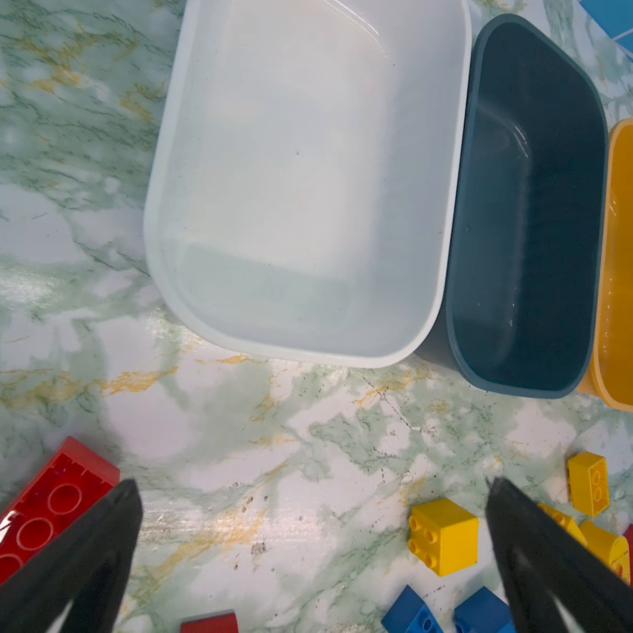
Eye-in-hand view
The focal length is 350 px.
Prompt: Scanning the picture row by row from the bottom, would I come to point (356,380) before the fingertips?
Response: No

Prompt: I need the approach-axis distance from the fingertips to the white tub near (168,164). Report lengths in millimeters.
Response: 90 mm

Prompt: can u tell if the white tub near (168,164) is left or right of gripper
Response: Left

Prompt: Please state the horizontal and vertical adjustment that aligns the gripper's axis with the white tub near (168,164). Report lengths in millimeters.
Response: Left: 57 mm / up: 67 mm

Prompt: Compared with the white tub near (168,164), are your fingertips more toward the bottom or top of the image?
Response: Bottom

